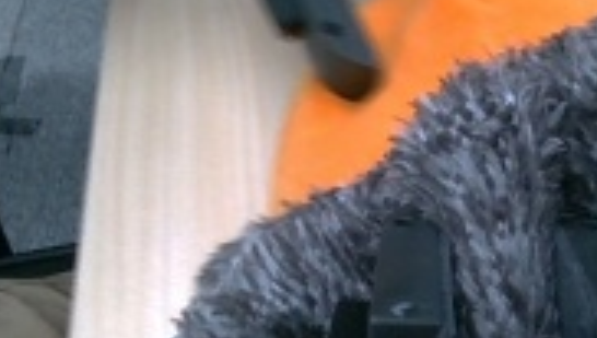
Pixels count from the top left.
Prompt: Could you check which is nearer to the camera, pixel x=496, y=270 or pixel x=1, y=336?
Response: Pixel x=496, y=270.

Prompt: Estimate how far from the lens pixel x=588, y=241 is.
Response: ~0.078 metres.

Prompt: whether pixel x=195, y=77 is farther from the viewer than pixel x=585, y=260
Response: Yes.

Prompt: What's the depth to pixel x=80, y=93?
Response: ~1.392 metres.

